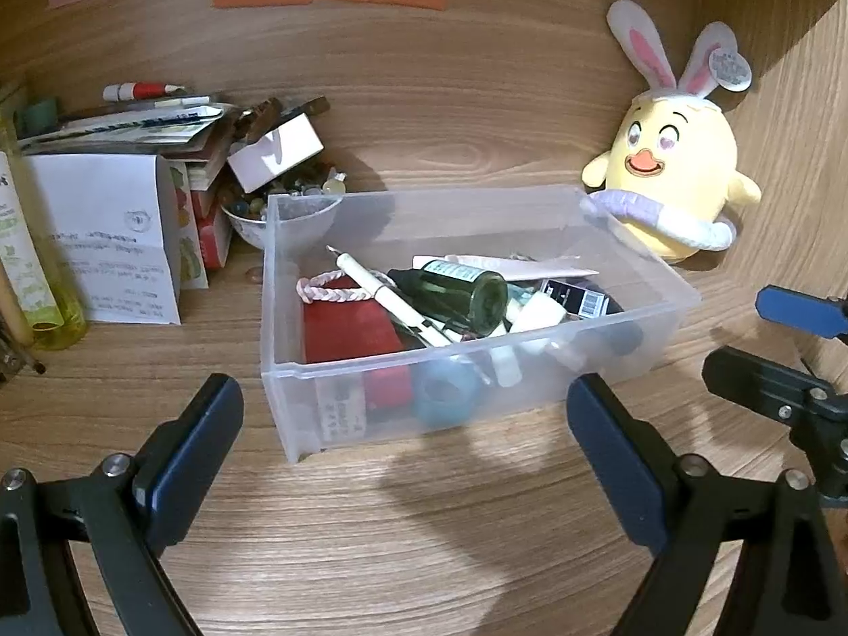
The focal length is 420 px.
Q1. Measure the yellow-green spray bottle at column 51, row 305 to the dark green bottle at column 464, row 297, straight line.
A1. 29.0 centimeters

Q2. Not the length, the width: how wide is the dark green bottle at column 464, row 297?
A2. 3.8 centimeters

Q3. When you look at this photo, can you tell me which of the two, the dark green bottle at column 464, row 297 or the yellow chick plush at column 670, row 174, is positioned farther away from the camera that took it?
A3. The yellow chick plush

